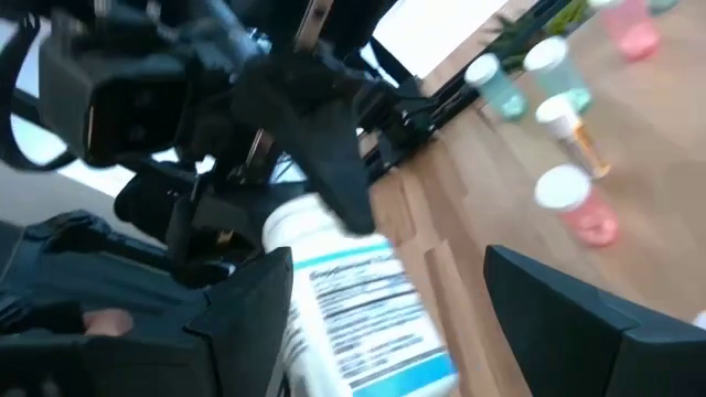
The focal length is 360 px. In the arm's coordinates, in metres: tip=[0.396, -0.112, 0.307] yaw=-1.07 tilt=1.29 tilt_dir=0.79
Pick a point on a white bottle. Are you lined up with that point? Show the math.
White bottle: at (353, 303)
Going straight down, the gripper lands at: (595, 391)
Offset right in the picture ≈ -0.023 m
Offset up in the picture ≈ -0.003 m
Picture right, in the arm's axes = (cos(yaw), sin(yaw)) = (cos(-1.07), sin(-1.07)) = (0.480, -0.877)
Picture up, in the arm's axes = (-sin(yaw), cos(yaw)) = (0.877, 0.480)
Move = offset right × picture right + offset up × picture up = -0.023 × (0.480, -0.877) + (-0.003) × (0.877, 0.480) = (-0.014, 0.019) m
Target = tip + move = (0.396, -0.112) + (-0.014, 0.019) = (0.382, -0.093) m
Distance to move = √((-0.014)² + 0.019²) = 0.024 m
Lined up (within 0.02 m)? 0.024 ≥ 0.02, so no
